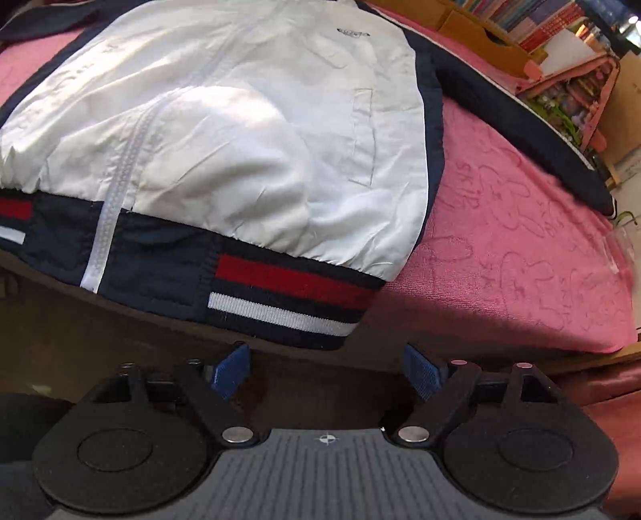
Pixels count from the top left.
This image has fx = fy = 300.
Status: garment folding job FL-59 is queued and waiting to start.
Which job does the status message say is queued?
FL-59

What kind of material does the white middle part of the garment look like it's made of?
Thin, smooth synthetic fabric

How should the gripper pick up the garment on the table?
Pinch a fold or edge of the fabric gently and lift slowly so the zipper doesn't snag.

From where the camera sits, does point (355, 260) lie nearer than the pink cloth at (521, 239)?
Yes

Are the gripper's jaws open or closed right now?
Open

